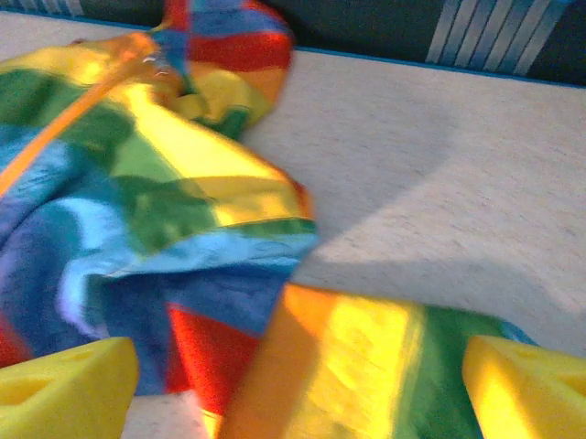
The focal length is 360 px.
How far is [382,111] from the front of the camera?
1.282 ft

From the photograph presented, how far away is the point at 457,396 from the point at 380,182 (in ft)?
0.605

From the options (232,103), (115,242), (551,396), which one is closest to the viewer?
(551,396)

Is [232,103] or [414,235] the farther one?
[232,103]

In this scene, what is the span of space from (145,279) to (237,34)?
1.053 ft

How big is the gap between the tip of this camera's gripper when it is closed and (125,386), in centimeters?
4.4

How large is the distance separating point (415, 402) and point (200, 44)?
422mm

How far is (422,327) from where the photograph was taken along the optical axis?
0.794 feet

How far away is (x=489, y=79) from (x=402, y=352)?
36.7 cm

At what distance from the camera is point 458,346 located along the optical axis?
235 mm

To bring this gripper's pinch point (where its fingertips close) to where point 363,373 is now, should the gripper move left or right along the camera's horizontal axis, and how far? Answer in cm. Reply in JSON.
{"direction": "right", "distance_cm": 4.3}

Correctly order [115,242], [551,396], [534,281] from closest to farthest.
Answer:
[551,396]
[115,242]
[534,281]

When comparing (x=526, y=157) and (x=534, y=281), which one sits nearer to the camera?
(x=534, y=281)

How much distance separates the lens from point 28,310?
22.4cm

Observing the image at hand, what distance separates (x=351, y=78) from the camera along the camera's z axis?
16.76 inches

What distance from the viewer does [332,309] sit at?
0.247m

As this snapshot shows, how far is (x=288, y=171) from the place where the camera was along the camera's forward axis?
33.6 centimetres

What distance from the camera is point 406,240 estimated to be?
29.5 cm

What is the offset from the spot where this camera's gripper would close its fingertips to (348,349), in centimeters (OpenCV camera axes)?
(3.4, 4.9, 14.3)

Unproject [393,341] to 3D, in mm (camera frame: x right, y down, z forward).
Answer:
(66, 79, 238)

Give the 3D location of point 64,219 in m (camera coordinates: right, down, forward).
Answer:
(-0.172, -0.002, 0.265)

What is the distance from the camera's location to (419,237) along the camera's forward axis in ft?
0.973

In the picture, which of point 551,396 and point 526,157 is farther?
point 526,157

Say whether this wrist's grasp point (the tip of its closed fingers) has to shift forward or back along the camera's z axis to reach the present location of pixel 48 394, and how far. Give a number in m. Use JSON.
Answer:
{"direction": "back", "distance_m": 0.029}

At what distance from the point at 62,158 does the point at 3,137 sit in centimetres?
6.5

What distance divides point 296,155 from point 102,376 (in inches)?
11.48

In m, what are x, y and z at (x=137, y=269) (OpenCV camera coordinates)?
(-0.098, 0.029, 0.224)
